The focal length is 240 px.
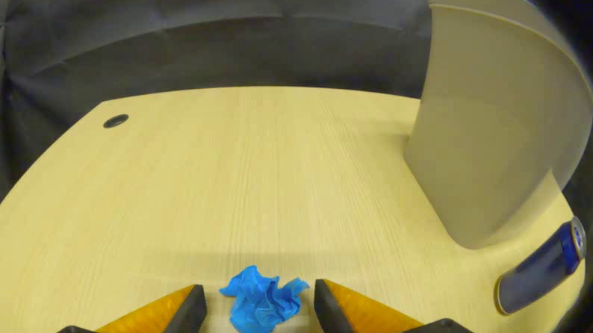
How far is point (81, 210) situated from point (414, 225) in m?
0.356

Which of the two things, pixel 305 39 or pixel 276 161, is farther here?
pixel 305 39

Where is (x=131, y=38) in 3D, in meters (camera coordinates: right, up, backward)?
(-0.361, 0.357, -0.383)

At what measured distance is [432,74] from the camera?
8.36 inches

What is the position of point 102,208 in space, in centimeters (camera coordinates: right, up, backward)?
(-20.2, -4.8, -18.7)

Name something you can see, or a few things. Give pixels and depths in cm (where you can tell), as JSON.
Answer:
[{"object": "crumpled blue paper", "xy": [263, 303]}, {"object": "blue pop can", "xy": [540, 268]}, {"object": "desktop", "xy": [228, 178], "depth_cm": 24.4}, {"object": "grey bin", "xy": [496, 132]}]

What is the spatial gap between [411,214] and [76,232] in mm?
350

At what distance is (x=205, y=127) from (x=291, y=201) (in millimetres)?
193

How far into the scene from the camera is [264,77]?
1.689ft

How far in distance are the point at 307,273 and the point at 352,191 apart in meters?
0.113

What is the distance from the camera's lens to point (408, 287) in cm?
16.1

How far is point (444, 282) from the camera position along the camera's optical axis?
0.163 m

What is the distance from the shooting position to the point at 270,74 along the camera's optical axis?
0.511m

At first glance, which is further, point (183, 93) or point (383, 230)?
point (183, 93)

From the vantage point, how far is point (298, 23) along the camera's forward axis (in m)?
0.420

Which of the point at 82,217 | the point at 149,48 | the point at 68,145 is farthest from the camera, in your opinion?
the point at 149,48

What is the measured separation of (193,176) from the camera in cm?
24.1

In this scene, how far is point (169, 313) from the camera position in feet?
0.293
